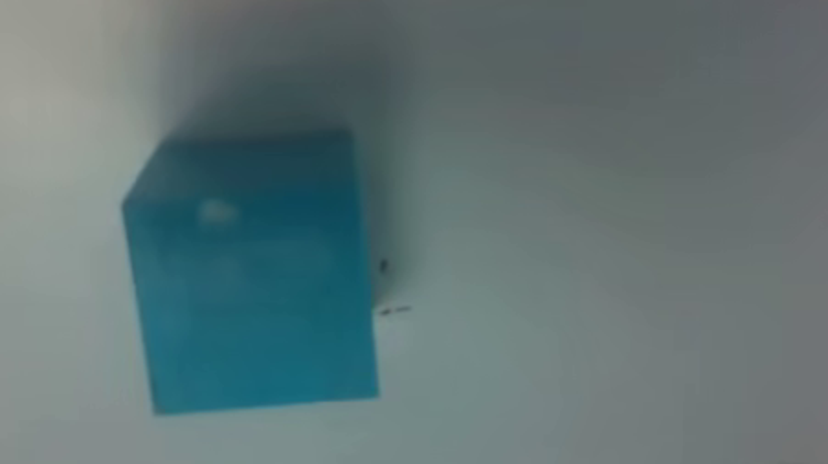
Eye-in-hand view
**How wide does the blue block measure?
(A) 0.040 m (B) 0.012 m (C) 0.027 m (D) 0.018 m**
(A) 0.040 m

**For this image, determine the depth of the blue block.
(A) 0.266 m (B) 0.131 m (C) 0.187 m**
(C) 0.187 m

